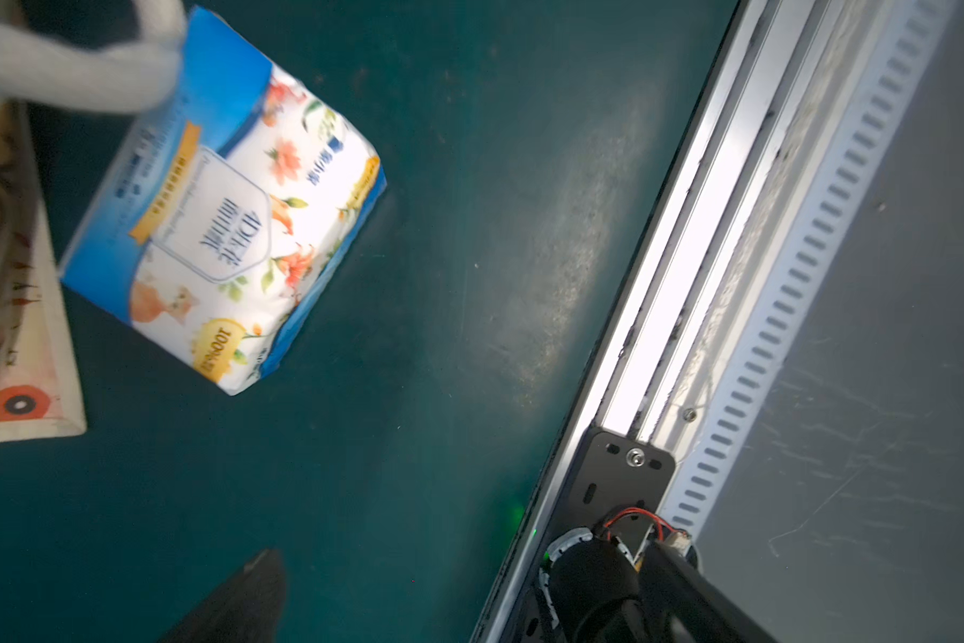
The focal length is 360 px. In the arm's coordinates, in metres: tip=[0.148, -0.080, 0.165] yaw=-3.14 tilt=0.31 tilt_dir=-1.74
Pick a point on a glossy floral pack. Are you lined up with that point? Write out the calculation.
Glossy floral pack: at (243, 185)
Going straight down, the gripper lands at: (448, 376)
Gap right in the picture ≈ -0.087 m
Gap up in the picture ≈ 0.099 m
Picture right, in the arm's axes = (cos(yaw), sin(yaw)) = (cos(-3.14), sin(-3.14)) = (-1.000, -0.002)
Picture up, in the arm's axes = (-sin(yaw), cos(yaw)) = (0.002, -1.000)
Move = gap right × picture right + gap up × picture up = -0.087 × (-1.000, -0.002) + 0.099 × (0.002, -1.000) = (0.087, -0.099) m
Target = tip + move = (0.148, -0.080) + (0.087, -0.099) = (0.235, -0.179) m
Length of the move = √(0.087² + (-0.099)²) = 0.132 m
Lined up (within 0.02 m)? 0.132 ≥ 0.02, so no
